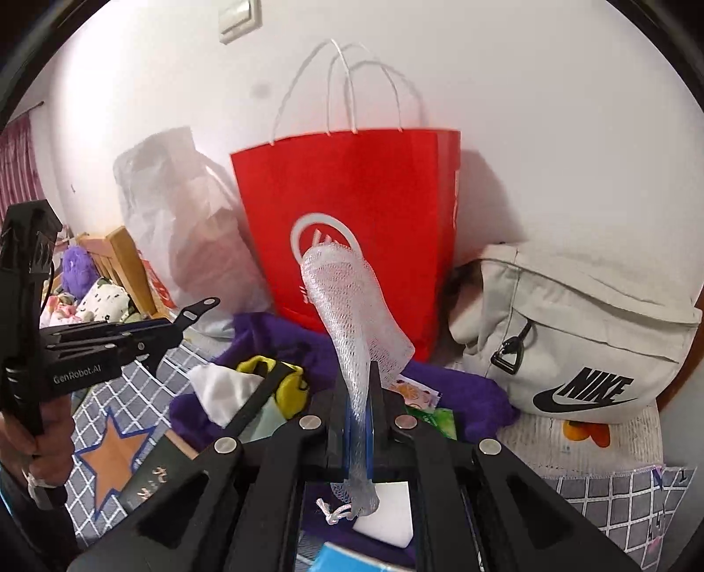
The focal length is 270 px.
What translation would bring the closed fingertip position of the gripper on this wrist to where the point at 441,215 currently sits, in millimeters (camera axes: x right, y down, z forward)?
(71, -109, 90)

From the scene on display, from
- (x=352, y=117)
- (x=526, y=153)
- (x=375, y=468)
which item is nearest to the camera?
(x=375, y=468)

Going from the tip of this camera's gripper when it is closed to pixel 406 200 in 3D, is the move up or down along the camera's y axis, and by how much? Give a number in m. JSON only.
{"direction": "up", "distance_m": 0.118}

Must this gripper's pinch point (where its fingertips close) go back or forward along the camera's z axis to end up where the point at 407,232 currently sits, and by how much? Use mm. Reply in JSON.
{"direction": "forward", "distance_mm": 97}

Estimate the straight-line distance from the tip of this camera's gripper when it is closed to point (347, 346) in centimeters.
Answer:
2.8

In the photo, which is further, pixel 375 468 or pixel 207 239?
pixel 207 239

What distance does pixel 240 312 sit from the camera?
37.3 centimetres

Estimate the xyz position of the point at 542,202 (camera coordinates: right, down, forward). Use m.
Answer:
(0.221, -0.116, 0.254)

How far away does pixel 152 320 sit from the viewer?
6.77 inches

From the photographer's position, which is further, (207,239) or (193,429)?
(207,239)

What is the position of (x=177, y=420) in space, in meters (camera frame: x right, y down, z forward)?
(-0.213, 0.143, 0.245)

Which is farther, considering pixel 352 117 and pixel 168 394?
pixel 168 394

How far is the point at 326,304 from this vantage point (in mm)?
114

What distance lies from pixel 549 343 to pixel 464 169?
214 millimetres

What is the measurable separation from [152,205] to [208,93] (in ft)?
0.850

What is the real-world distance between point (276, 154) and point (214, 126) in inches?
10.81

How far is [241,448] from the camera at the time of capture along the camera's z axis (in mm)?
62

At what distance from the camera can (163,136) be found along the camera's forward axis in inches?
8.39

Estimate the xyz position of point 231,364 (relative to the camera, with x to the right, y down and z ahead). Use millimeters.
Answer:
(-168, 87, 326)

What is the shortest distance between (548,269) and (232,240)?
39.5cm

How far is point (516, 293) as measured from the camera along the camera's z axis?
0.743 ft

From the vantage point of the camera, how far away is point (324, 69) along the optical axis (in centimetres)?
25.5

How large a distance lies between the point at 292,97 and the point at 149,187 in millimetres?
225

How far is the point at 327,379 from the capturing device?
32.7cm

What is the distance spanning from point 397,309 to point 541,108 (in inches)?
11.35

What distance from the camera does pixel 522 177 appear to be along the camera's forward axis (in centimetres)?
25.0

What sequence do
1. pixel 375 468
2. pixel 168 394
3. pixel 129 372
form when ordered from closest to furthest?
pixel 375 468, pixel 168 394, pixel 129 372
